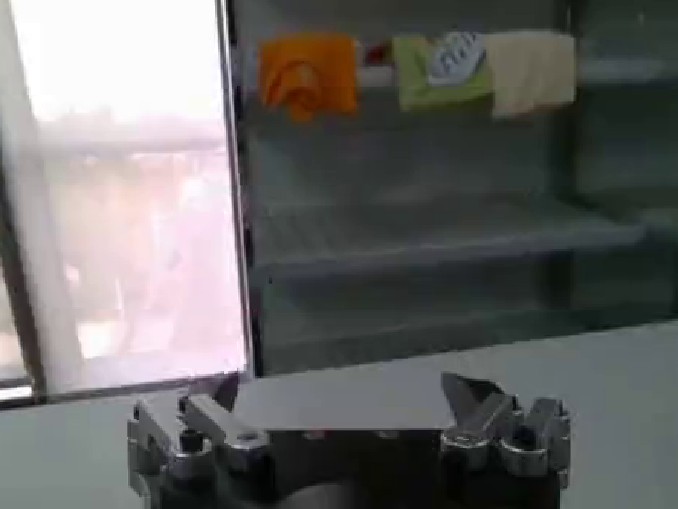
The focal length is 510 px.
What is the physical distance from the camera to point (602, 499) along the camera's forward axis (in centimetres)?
34.1

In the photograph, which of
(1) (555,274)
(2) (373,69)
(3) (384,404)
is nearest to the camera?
(3) (384,404)

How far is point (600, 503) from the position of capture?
0.34 metres

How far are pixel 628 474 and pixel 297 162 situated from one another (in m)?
1.11

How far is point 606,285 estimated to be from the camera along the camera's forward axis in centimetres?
154.0

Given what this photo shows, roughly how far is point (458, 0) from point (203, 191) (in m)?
0.89

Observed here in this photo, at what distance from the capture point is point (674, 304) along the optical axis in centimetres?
119.1

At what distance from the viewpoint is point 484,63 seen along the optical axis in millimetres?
1002

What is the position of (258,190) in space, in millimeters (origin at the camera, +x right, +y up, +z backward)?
(-218, 172, -1349)

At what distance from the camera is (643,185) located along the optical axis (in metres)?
1.51

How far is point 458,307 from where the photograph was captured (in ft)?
5.09

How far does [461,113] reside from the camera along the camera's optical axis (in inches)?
55.82

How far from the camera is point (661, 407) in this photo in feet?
1.44

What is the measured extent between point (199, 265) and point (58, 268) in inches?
17.01

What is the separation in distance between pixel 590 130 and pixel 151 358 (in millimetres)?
1496

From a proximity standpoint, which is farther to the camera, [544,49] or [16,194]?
[16,194]

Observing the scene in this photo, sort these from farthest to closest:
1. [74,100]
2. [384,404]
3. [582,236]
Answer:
[74,100] → [582,236] → [384,404]

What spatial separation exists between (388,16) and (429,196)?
49.5cm

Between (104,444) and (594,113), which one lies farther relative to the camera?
(594,113)

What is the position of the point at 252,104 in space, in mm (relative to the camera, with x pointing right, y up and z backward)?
(-222, 381, -1278)

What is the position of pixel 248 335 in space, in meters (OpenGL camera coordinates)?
(-0.259, -0.229, -1.411)

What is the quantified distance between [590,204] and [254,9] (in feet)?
3.36

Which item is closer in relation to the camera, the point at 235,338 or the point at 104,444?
the point at 104,444
